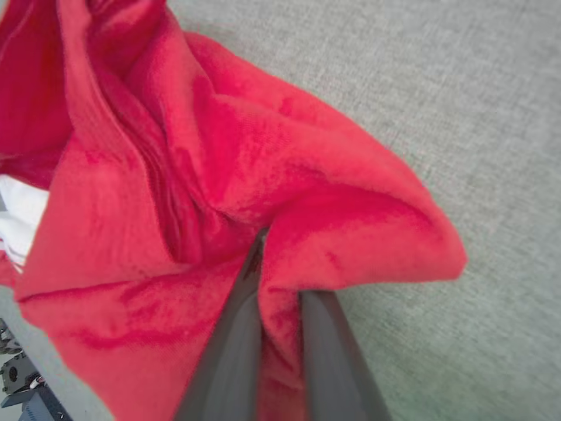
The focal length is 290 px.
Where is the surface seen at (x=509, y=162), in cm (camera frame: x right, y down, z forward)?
(7.3, -1.5, 9.2)

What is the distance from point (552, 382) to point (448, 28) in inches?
4.70

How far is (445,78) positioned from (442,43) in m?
0.014

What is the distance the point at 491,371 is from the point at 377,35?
0.122 metres

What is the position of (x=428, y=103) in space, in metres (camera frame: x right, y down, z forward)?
(0.052, -0.038, 0.102)

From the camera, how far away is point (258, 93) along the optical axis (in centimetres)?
11.1

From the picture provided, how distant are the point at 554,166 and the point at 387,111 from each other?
0.175 feet

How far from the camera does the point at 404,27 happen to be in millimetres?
107

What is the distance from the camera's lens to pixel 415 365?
3.75 inches

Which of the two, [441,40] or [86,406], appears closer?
[441,40]

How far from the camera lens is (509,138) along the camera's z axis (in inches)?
3.65

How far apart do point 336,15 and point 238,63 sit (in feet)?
0.146

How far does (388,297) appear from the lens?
9.9 centimetres

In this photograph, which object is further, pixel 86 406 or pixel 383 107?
pixel 86 406

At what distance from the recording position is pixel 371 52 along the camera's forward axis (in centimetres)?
11.0

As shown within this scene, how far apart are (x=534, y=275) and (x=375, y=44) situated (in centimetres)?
9.5

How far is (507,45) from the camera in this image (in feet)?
0.316

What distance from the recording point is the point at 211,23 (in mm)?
135

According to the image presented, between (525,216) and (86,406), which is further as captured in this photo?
(86,406)

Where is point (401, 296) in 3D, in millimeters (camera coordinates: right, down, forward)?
(41, 29, 98)

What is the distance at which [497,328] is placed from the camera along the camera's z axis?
0.089 m
